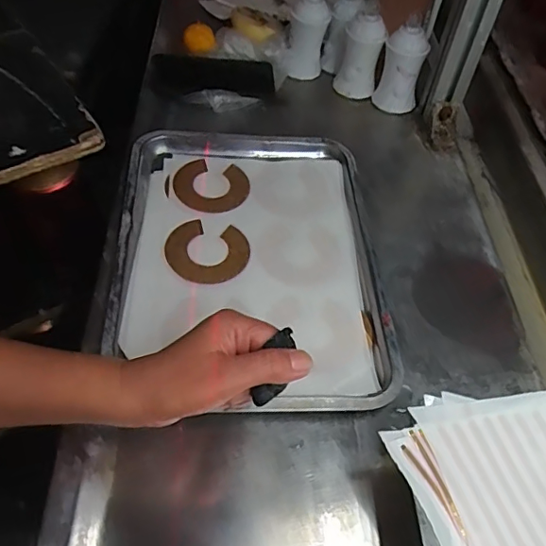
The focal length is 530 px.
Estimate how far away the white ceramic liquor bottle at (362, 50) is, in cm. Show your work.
Opposite edges: (371, 14), (350, 98)
True size ~ 11.9 cm
Size in pixels = sqrt((371 - 350)**2 + (98 - 14)**2) = 87 px
Distance from the camera = focal length * true size / size in pixels = 530 * 11.9 / 87 = 72.5 cm
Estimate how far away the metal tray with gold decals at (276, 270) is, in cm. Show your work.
Opposite edges: (100, 345), (398, 345)
True size ~ 30.1 cm
Size in pixels = 398 - 100 = 298 px
Distance from the camera = focal length * true size / size in pixels = 530 * 30.1 / 298 = 53.5 cm
